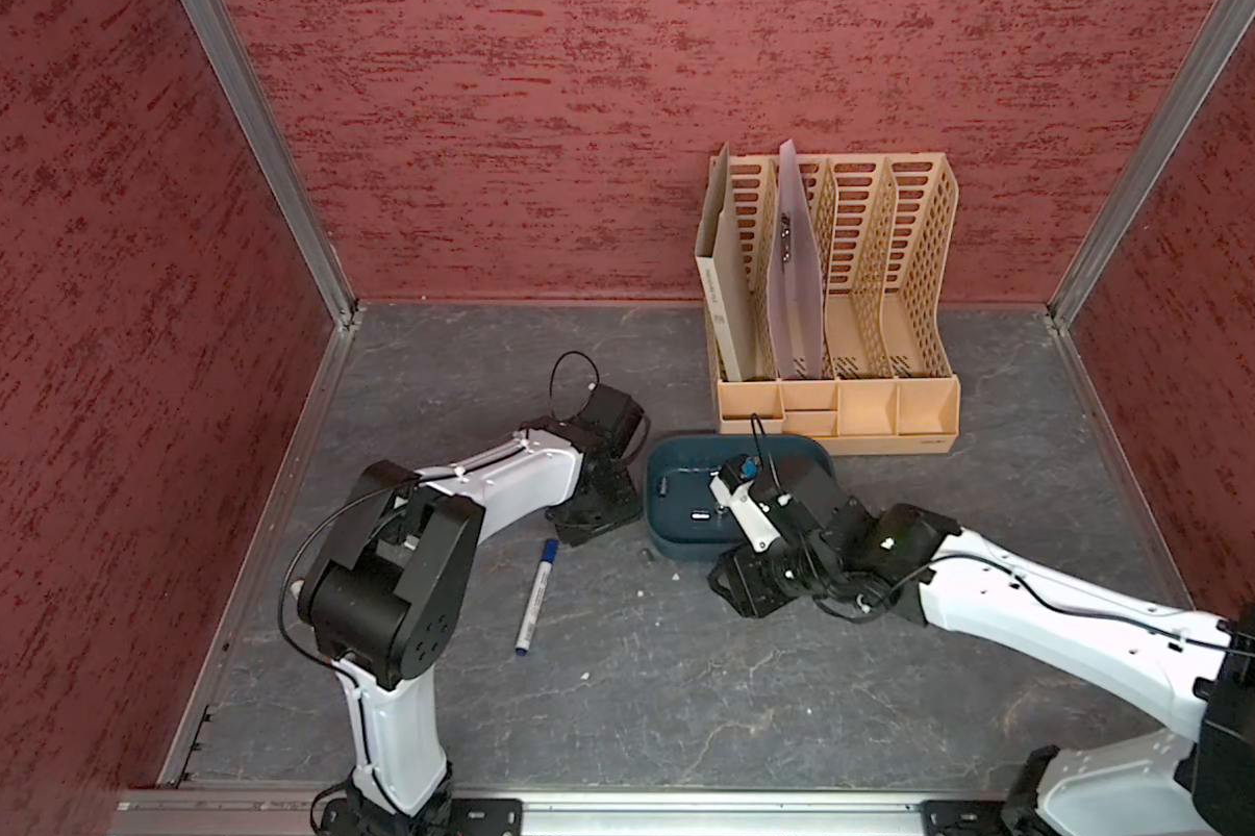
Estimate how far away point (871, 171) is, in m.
1.06
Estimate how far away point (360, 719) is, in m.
0.57
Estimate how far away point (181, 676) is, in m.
0.87
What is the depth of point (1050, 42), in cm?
92.6
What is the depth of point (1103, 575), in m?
0.94
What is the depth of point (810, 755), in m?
0.81
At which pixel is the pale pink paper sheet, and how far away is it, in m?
(794, 319), 1.212 m
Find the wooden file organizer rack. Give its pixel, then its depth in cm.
(889, 385), 103.2 cm
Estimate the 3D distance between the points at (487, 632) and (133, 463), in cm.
41.8
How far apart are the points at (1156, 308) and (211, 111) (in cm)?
126.1
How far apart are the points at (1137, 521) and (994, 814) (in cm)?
47.4
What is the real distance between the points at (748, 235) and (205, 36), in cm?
72.6
